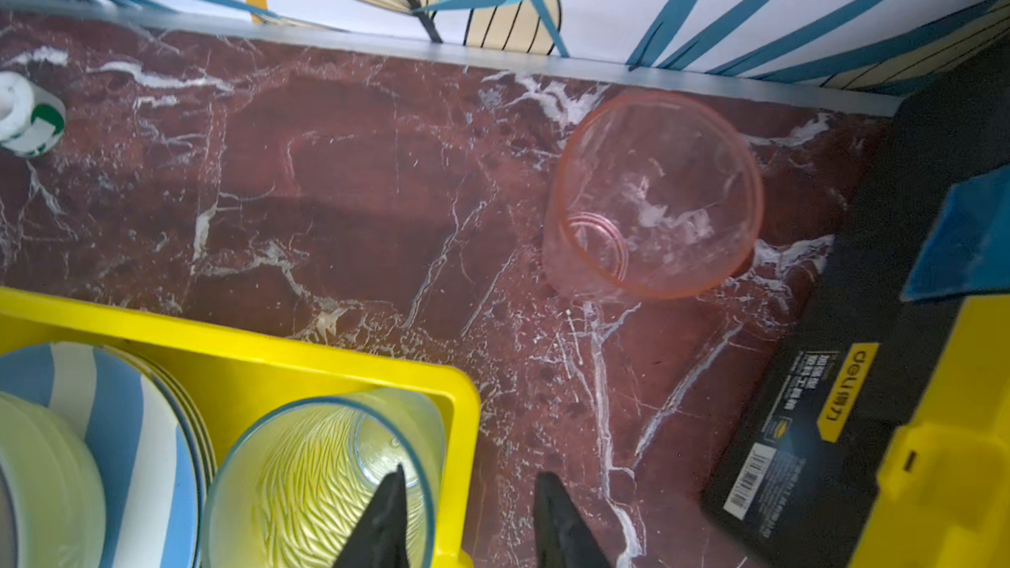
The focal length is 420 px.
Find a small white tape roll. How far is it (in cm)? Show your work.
Pixel: (12, 112)
Endpoints: (0, 146), (31, 83)
Size in the image = √((31 - 0)² + (146 - 83)²) = 70 px
Physical size ≈ 5.1 cm
Depth = focal length × physical size / size in the image = 420 × 5.1 / 70 = 30.6 cm
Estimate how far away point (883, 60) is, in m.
0.318
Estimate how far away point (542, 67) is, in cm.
34.8
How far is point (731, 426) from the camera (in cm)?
28.5
